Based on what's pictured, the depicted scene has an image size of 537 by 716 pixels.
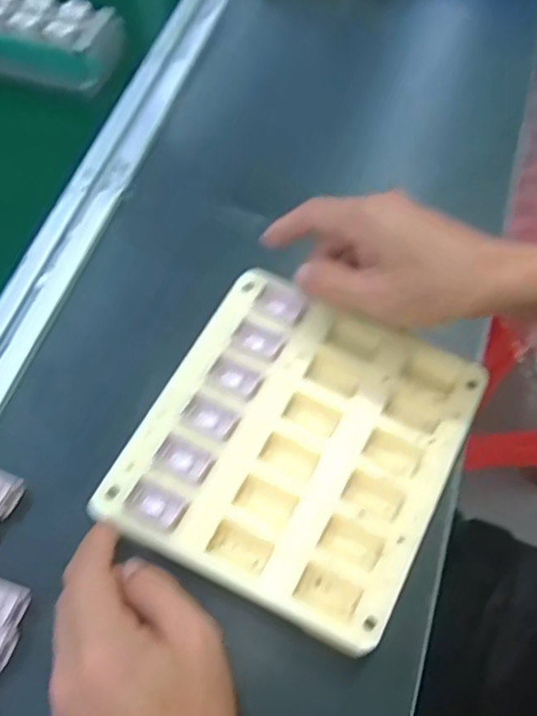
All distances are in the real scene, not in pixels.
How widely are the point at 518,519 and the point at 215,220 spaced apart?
0.94 metres

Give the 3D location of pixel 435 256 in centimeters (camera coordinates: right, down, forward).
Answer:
(9.4, -5.5, 36.0)

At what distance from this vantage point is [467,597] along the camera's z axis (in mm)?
412

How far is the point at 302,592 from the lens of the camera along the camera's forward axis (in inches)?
12.75

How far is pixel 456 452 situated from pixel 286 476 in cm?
10.8

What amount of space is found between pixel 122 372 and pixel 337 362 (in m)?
0.15

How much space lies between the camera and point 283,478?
356mm

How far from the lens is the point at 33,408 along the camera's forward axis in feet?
1.32

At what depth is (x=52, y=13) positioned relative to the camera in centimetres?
57.7

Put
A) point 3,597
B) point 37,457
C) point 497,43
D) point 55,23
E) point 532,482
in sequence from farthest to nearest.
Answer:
1. point 532,482
2. point 497,43
3. point 55,23
4. point 37,457
5. point 3,597

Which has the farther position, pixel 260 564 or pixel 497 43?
pixel 497 43

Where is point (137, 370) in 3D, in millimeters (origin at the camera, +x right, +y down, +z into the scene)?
(-92, 11, 435)

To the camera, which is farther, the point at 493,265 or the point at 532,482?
the point at 532,482

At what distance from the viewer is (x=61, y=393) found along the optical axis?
41.4 centimetres

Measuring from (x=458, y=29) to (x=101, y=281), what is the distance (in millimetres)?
528

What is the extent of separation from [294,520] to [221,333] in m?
0.14

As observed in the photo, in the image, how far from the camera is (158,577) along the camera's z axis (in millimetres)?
300

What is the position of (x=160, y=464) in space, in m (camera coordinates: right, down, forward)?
(-0.064, 0.064, 0.356)

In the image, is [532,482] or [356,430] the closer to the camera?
[356,430]

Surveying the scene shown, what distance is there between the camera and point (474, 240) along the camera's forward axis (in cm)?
36.6

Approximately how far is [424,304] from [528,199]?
56.3 cm

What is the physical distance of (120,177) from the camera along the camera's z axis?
517mm

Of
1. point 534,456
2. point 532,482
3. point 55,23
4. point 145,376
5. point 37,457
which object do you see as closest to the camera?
point 37,457
